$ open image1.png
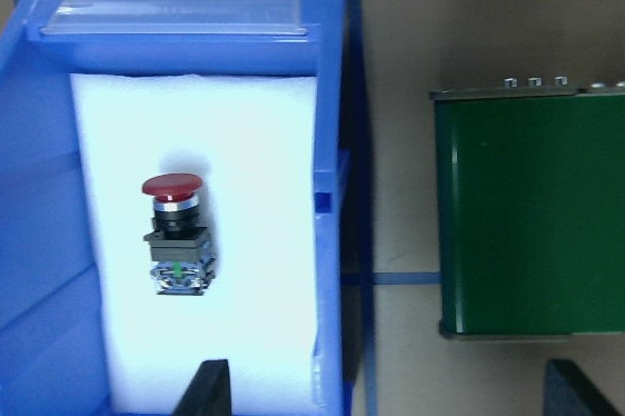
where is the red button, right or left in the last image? left
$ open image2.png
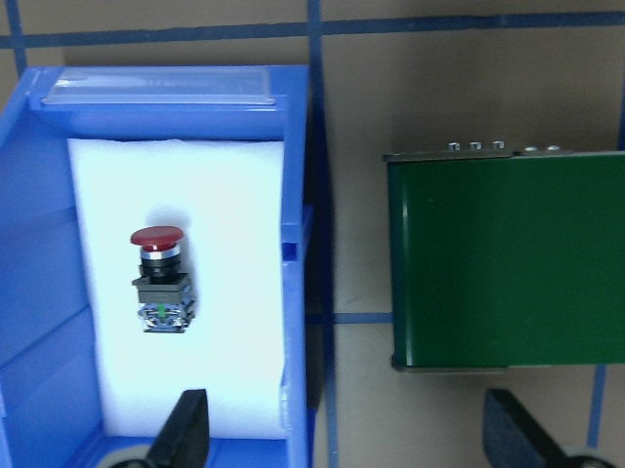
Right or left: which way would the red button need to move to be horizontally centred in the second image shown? right
